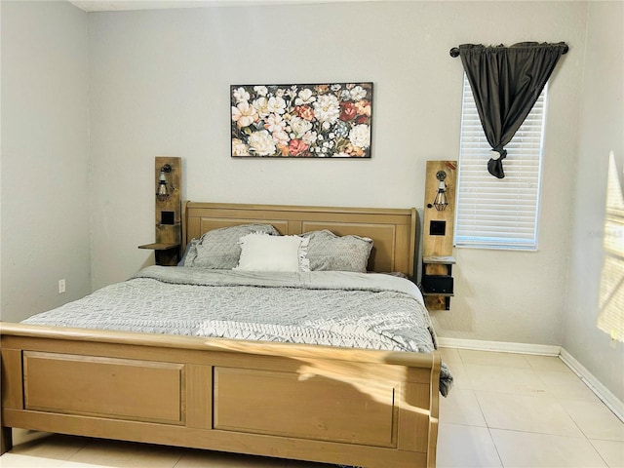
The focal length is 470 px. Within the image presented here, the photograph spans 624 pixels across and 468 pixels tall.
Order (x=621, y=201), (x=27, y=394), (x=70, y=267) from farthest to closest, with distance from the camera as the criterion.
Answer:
(x=70, y=267), (x=621, y=201), (x=27, y=394)

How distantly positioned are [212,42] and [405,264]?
241cm

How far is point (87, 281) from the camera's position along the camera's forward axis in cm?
416

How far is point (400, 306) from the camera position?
2.50m

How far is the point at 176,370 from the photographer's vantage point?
202 centimetres

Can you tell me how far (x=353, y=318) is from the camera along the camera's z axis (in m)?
2.24

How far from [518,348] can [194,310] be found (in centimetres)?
265

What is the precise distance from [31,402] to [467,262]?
9.91 ft

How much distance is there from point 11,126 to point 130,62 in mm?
1163

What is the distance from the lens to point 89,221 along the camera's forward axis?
4.16m

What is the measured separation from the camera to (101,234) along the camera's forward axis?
4176 millimetres

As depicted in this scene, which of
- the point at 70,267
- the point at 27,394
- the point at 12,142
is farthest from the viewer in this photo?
the point at 70,267

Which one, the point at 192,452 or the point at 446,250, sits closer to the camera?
the point at 192,452

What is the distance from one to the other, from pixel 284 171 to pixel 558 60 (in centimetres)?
222

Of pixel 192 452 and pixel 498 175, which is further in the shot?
pixel 498 175

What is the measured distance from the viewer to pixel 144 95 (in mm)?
4004

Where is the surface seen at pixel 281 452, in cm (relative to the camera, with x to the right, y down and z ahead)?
(-13, 92, 198)

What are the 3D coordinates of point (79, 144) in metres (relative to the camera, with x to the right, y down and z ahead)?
(-1.97, -0.76, 3.97)

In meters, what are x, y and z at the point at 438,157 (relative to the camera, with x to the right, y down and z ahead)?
(0.99, -0.60, 3.68)

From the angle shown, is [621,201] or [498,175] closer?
[621,201]

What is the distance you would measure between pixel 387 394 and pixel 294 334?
455mm

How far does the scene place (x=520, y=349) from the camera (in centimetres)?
369

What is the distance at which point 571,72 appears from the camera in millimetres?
3457
